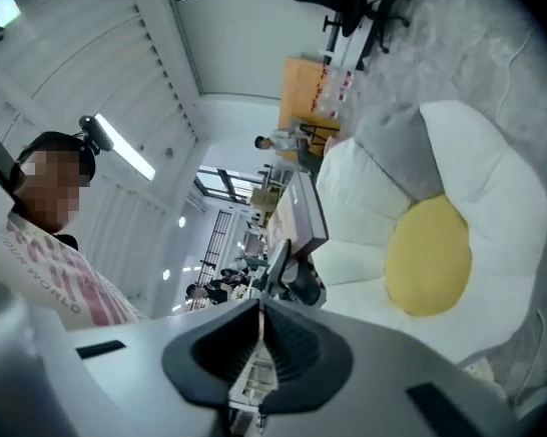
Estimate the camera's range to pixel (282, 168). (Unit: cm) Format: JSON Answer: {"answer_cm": 282.6}
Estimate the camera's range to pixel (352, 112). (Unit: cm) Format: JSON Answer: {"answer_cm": 138.5}
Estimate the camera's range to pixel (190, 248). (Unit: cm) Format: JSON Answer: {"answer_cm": 364.6}
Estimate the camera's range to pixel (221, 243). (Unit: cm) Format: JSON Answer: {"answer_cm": 375.5}
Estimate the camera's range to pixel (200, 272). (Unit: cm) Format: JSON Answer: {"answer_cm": 355.8}
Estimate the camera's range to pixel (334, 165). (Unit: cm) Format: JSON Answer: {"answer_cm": 48.4}
